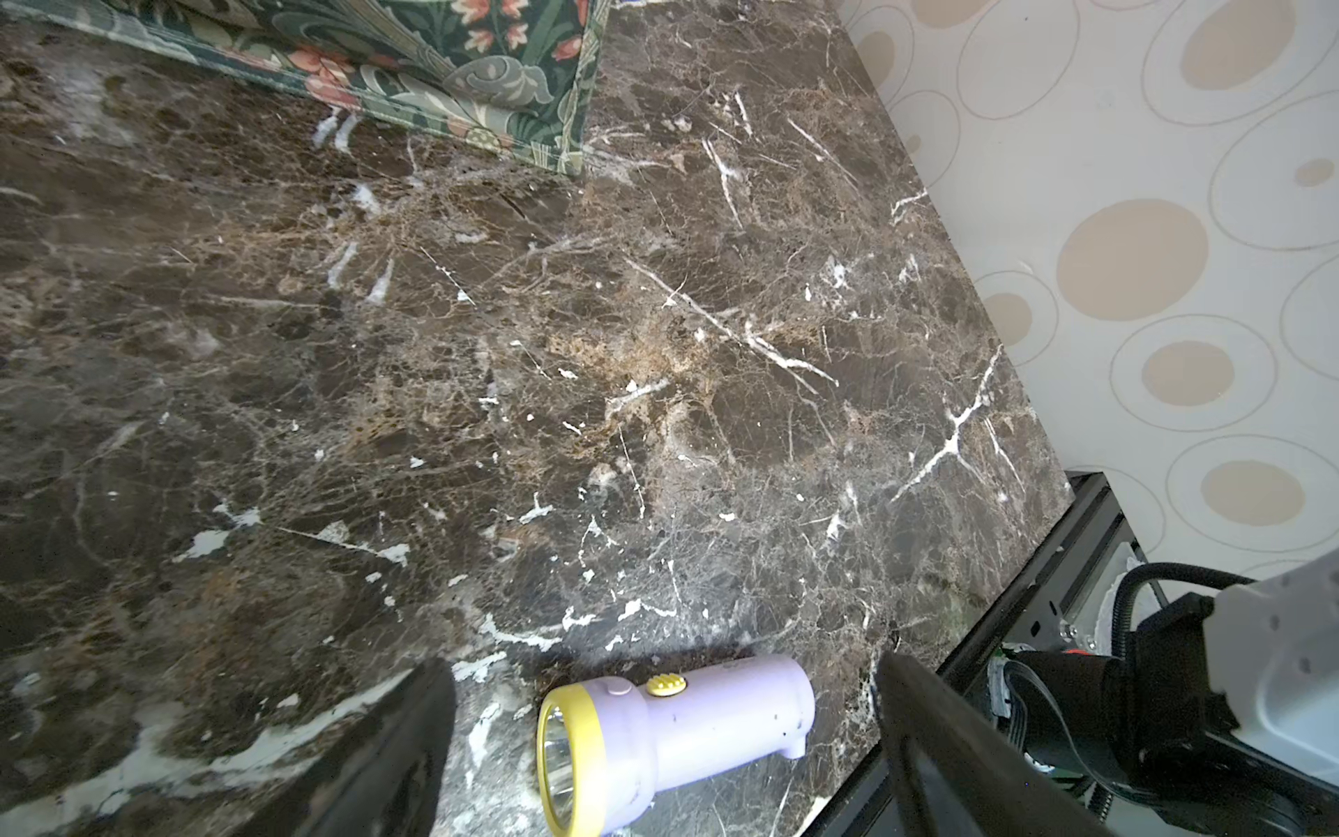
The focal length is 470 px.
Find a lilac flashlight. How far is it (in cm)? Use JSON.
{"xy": [625, 742], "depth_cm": 16.4}
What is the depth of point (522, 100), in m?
0.238
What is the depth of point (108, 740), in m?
0.137
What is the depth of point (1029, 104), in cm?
47.5
